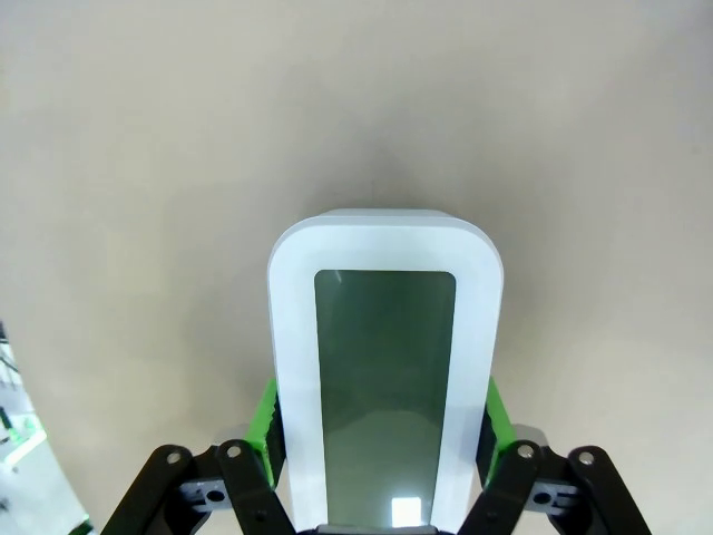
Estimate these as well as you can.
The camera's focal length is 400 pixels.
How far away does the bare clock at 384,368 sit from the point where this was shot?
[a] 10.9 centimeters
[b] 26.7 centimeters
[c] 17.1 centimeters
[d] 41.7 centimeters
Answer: a
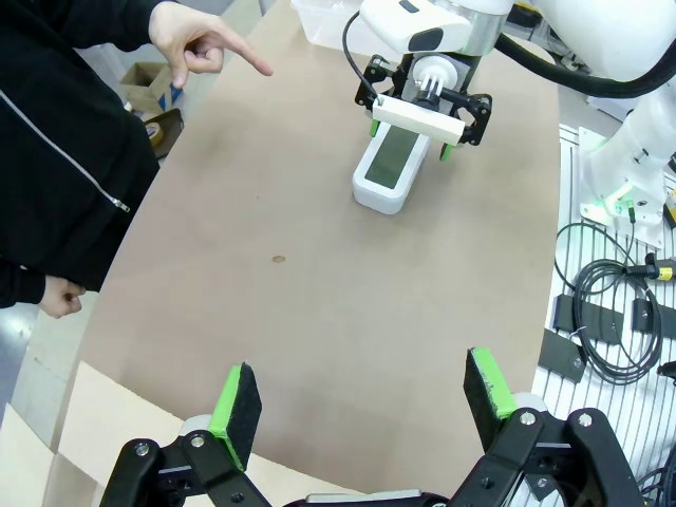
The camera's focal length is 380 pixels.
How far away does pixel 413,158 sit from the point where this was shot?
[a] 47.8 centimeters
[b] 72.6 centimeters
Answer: a
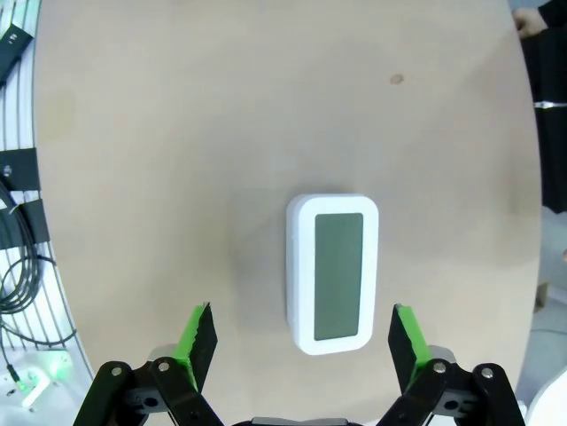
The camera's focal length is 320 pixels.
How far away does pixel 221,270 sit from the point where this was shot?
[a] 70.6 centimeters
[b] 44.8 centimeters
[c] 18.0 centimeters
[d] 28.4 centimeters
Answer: d
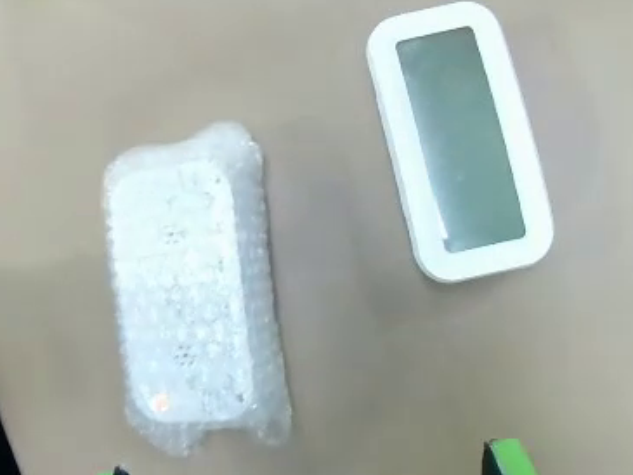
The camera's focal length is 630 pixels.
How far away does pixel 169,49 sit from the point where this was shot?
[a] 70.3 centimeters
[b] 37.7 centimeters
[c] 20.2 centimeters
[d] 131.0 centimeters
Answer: b
